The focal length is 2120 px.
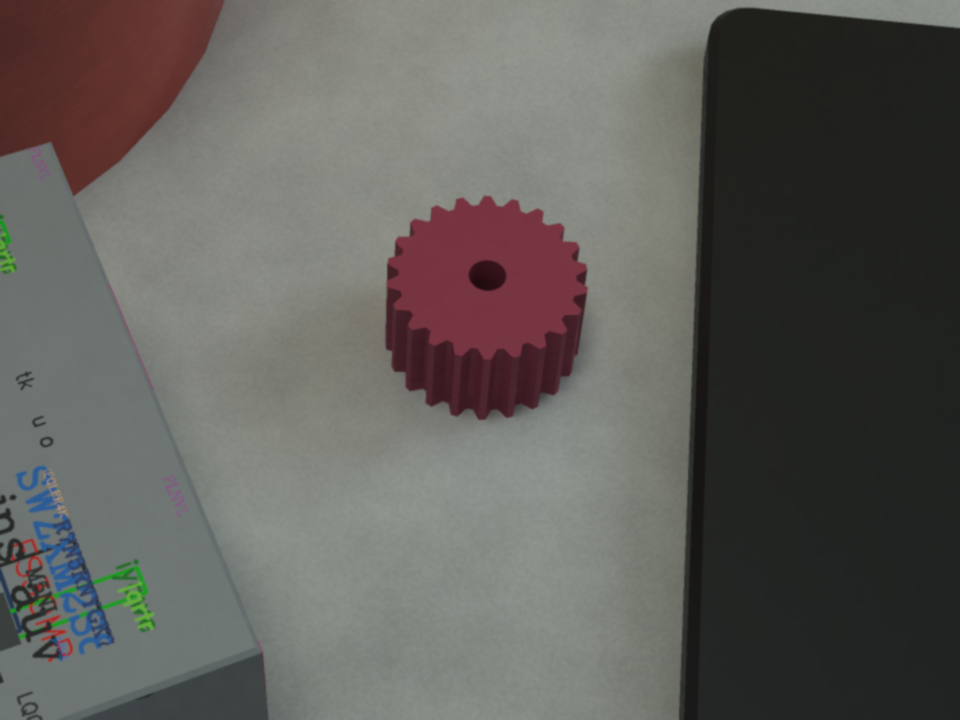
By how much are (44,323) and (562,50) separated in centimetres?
16.0

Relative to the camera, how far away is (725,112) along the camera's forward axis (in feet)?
1.416

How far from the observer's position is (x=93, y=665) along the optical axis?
30.2 centimetres

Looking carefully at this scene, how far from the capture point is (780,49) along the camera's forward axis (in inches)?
17.39

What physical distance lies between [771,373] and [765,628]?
53mm

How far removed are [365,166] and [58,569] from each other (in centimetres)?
14.8

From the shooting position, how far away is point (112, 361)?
1.085 ft

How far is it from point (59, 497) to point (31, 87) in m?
0.105

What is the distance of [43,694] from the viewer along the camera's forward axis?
0.299 metres

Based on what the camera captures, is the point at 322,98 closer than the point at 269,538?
No

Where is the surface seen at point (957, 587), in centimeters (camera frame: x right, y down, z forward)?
(8.4, 4.0, 37.3)

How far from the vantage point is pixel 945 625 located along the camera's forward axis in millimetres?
369

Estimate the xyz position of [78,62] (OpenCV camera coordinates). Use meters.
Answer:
(-0.075, -0.056, 0.399)

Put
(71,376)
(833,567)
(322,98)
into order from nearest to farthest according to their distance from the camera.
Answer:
(71,376)
(833,567)
(322,98)

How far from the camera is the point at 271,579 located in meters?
0.381

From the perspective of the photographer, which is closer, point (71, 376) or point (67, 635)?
point (67, 635)

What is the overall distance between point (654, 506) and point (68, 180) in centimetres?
13.3

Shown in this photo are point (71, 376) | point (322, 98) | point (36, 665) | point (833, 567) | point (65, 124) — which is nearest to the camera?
point (36, 665)

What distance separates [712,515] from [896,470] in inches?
1.41

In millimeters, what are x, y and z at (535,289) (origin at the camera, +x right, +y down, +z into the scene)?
(10, -13, 394)

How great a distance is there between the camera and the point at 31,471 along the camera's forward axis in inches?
12.56

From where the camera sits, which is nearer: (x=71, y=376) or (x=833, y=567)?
(x=71, y=376)

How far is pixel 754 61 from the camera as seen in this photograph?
17.31 inches
